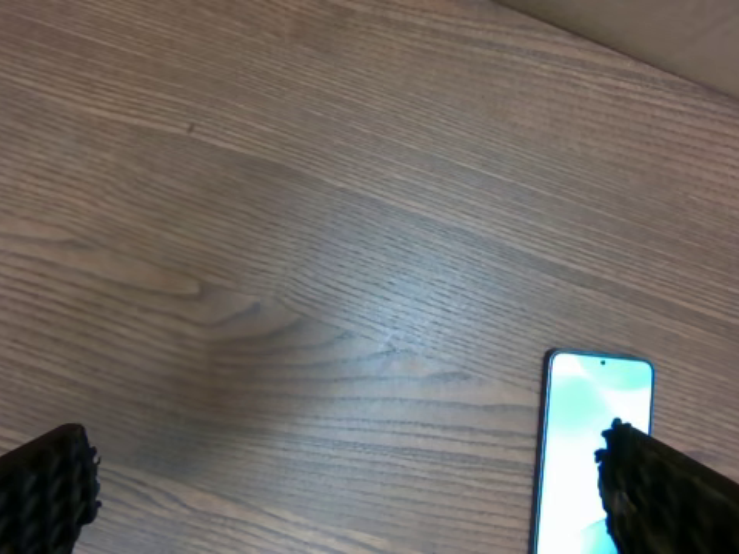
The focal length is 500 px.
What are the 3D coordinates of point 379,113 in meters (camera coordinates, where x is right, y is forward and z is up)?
(0.006, 0.342, 0.112)

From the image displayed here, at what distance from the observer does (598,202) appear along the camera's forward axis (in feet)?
1.197

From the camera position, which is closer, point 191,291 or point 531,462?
point 191,291

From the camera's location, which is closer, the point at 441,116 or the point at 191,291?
the point at 191,291

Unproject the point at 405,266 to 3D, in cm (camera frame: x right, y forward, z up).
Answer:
(2.3, 33.7, 0.7)

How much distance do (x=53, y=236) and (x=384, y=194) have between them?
0.213 metres

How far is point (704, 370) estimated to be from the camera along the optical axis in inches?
14.55

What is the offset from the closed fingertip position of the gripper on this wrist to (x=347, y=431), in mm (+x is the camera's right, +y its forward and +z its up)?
(-7, 228, -66)

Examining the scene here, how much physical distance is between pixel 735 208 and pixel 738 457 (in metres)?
0.179

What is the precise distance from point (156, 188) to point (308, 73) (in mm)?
127

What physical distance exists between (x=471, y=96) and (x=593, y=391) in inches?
8.58

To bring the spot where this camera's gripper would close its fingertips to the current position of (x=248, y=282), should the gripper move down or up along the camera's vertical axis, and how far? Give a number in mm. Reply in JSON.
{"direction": "up", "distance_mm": 30}

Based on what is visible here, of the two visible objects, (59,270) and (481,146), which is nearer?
(59,270)

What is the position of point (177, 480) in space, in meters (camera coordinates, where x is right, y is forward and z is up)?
(-0.119, 0.302, -0.127)

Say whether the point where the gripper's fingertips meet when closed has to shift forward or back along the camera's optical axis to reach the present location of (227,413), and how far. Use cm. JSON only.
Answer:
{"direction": "forward", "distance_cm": 21.6}

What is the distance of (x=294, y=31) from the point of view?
33.6 cm

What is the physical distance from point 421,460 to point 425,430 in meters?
0.020

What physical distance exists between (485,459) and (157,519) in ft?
0.699

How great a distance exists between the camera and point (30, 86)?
304mm

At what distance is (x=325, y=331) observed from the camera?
32.5 centimetres

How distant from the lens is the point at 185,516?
0.302m

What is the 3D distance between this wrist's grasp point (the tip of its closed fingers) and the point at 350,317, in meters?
0.234

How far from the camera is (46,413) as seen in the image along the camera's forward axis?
292 millimetres

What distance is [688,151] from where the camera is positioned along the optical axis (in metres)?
0.380

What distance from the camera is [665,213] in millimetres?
373
